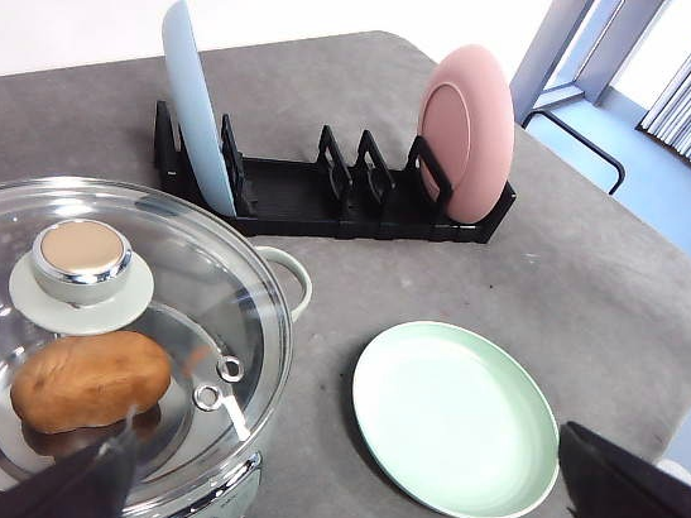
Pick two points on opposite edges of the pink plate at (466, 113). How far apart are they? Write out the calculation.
Actual size: about 19.2 cm
Opposite edges: (466, 47), (466, 222)
Size in the image = 222 - 47 = 175 px
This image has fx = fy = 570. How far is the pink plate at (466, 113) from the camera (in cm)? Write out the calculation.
Depth = focal length * actual size / size in the image = 570 * 19.2 / 175 = 62.5 cm
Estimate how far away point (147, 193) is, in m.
0.420
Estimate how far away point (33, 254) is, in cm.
29.0
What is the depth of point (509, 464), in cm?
52.5
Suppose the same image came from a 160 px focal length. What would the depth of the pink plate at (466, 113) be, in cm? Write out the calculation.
Depth = focal length * actual size / size in the image = 160 * 19.2 / 175 = 17.6 cm
